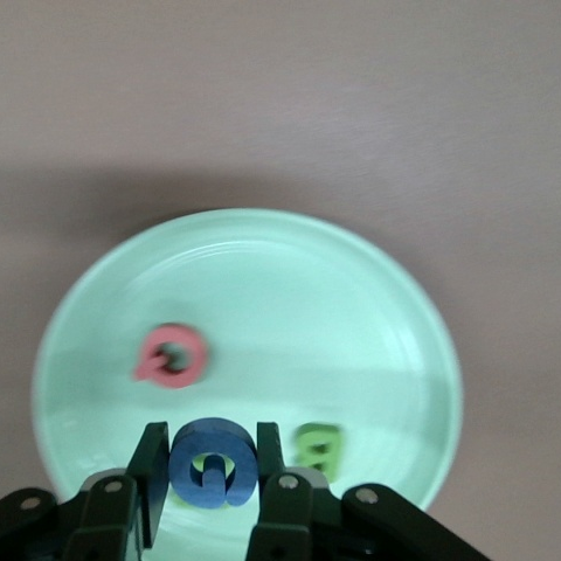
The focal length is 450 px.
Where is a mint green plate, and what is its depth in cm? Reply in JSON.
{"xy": [320, 330], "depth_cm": 22.5}
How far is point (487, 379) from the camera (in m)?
0.230
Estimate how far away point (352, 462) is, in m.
0.239
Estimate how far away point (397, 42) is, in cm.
19.5
